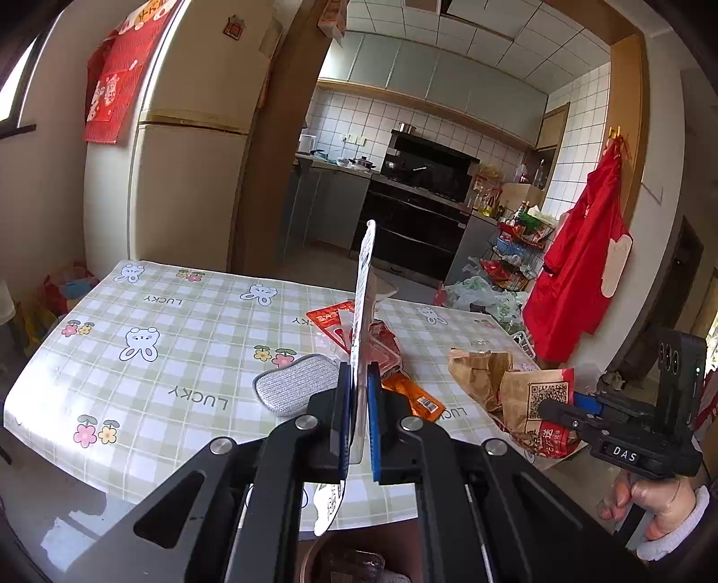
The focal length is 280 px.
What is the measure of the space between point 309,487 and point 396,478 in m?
0.285

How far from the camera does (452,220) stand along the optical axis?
2.194 metres

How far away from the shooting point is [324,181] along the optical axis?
2.053m

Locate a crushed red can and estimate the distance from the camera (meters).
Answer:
(385, 349), 0.490 meters

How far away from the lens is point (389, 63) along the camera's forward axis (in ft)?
6.160

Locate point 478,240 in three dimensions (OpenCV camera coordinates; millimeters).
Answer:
(1032, -494, 2165)

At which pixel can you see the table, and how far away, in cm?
[147, 358], 35.0 cm

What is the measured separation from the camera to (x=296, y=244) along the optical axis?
2.013 metres

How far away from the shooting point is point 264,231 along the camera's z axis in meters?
1.202

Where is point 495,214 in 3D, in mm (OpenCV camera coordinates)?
(1266, -765, 2229)

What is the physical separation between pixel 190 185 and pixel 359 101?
2462 mm

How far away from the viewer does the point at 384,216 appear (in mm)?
2310

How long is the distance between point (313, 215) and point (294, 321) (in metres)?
1.694

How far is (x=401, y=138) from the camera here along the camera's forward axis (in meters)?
2.357

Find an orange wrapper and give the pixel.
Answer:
(415, 396)

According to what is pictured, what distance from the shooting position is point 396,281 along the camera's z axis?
2.342m

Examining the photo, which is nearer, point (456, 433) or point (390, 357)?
point (456, 433)

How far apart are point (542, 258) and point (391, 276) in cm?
129.5

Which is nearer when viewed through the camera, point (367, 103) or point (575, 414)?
point (575, 414)

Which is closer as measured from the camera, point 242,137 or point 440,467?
point 440,467
